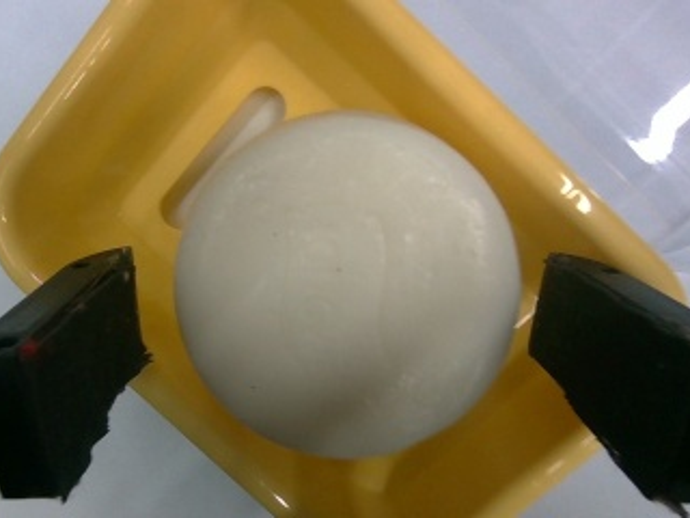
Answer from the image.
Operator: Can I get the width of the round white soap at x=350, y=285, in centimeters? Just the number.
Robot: 6.3
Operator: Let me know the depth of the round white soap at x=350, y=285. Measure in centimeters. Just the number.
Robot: 8.0
